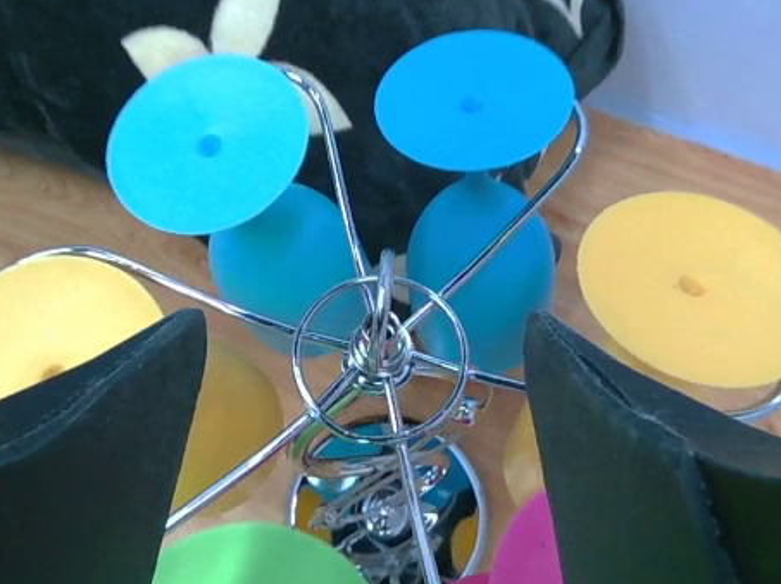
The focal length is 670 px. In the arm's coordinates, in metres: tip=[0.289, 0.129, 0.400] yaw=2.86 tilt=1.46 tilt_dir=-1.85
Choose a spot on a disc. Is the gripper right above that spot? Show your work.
Disc: pixel (207, 145)
Where the gripper would land: (379, 568)
Gap right in the picture ≈ -0.061 m
Gap up in the picture ≈ 0.100 m
Picture right, in the arm's axes = (cos(yaw), sin(yaw)) = (cos(2.86), sin(2.86)) = (-0.961, 0.278)
Picture up, in the arm's axes = (-sin(yaw), cos(yaw)) = (-0.278, -0.961)
Move = gap right × picture right + gap up × picture up = -0.061 × (-0.961, 0.278) + 0.100 × (-0.278, -0.961) = (0.031, -0.113) m
Target = tip + move = (0.289, 0.129) + (0.031, -0.113) = (0.320, 0.016) m
Length of the move = √(0.031² + (-0.113)²) = 0.117 m
Lined up (within 0.02 m)? 0.117 ≥ 0.02, so no
